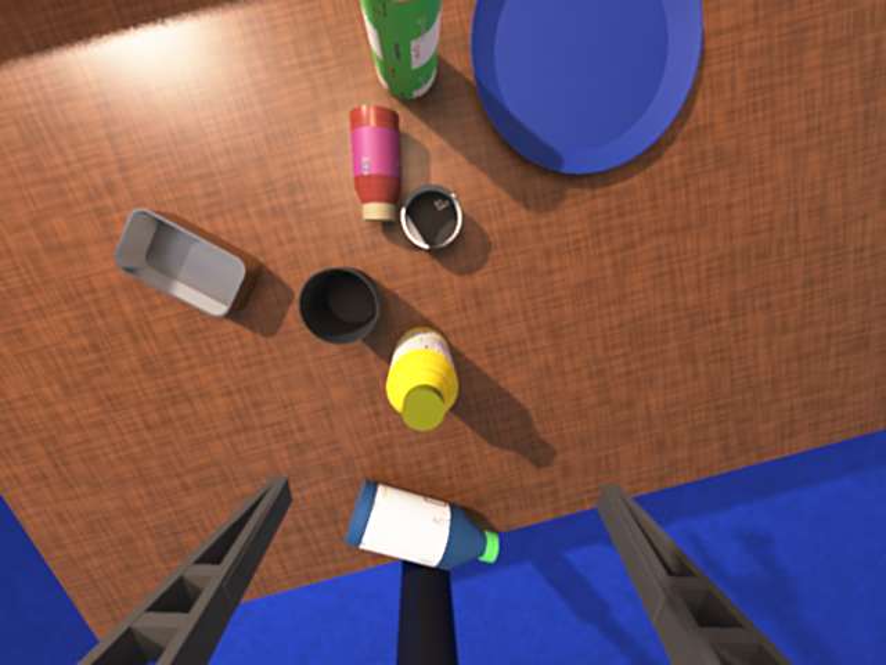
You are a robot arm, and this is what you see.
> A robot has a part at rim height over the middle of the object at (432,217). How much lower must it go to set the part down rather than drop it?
About 32 mm.
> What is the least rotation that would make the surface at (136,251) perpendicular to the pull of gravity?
About 90°.
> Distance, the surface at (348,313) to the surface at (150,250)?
About 195 mm.
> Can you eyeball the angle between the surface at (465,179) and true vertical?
About 90°.
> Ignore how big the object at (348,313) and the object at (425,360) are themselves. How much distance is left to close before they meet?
About 32 mm.
